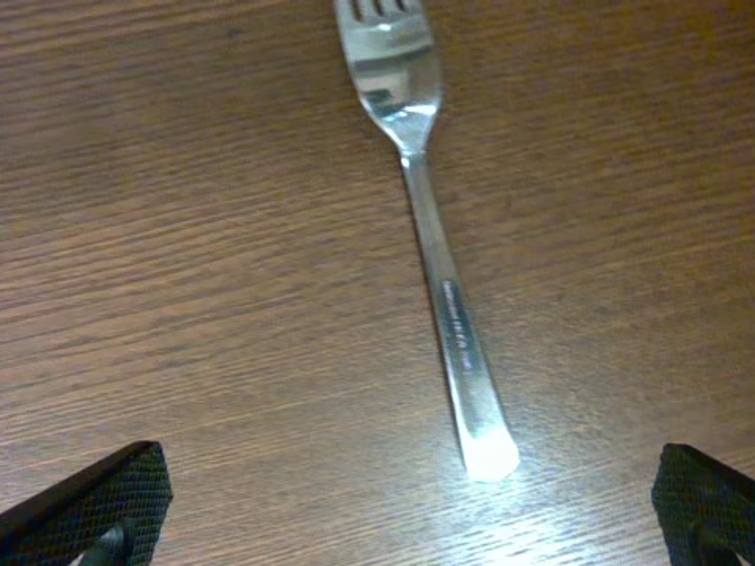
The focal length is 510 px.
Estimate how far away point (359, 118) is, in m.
0.166
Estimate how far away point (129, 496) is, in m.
0.083
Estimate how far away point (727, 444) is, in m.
0.196
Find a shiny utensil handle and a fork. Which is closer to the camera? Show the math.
Shiny utensil handle: pixel (489, 448), depth ≈ 18.3 cm
Fork: pixel (387, 41), depth ≈ 15.3 cm
Depths: 15.3 < 18.3
Closer to the camera: fork
